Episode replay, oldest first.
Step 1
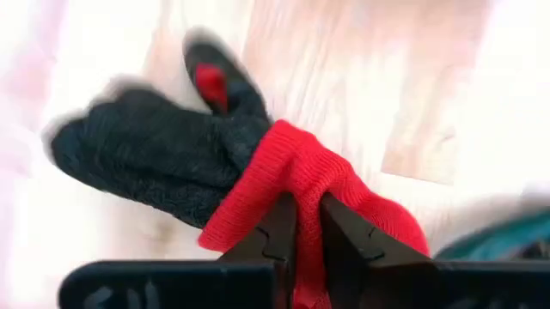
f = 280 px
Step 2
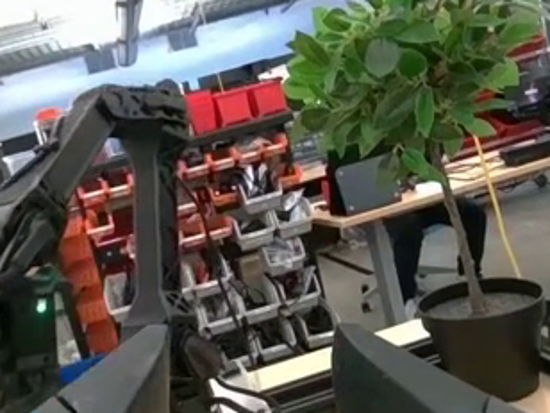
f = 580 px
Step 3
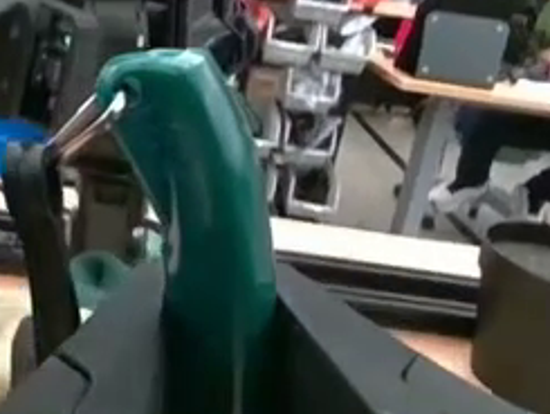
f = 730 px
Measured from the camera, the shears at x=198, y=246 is 86 millimeters away.
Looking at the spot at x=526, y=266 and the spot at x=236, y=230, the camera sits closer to the spot at x=236, y=230.
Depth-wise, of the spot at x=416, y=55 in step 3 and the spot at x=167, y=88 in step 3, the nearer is the spot at x=167, y=88 in step 3.
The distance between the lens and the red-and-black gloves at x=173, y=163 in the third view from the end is 121 millimeters.
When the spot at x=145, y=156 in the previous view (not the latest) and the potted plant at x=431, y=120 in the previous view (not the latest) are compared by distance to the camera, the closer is the potted plant at x=431, y=120 in the previous view (not the latest).
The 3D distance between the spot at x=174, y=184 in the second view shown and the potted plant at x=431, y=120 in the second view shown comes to 286 millimeters.
